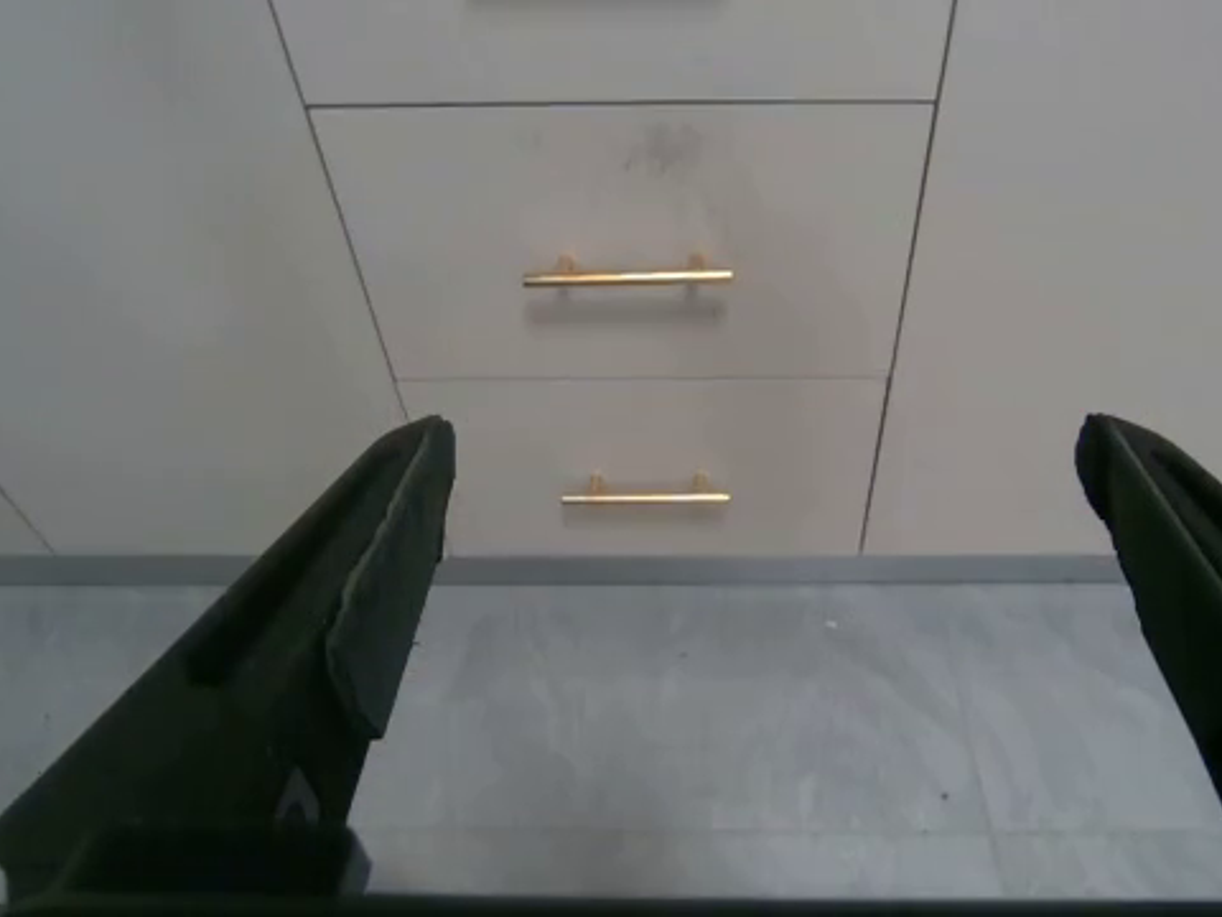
[request] The drawer at (767,189), length end to end? No need to be exact. Tell me briefly.
[reply] I'd guess 42 cm.
[request] Given the brass handle at (675,497) and the drawer at (767,189), return the one farther from the camera. Tell me briefly.
[reply] Probably the brass handle.
